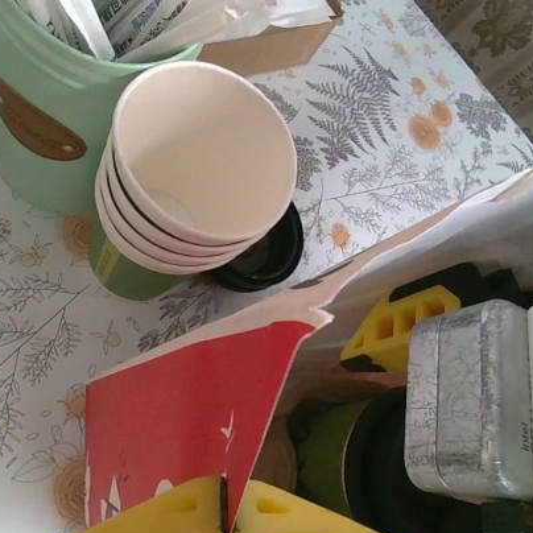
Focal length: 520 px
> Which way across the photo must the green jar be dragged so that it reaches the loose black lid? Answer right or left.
right
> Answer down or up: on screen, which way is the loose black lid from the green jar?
down
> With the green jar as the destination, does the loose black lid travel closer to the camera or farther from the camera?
closer
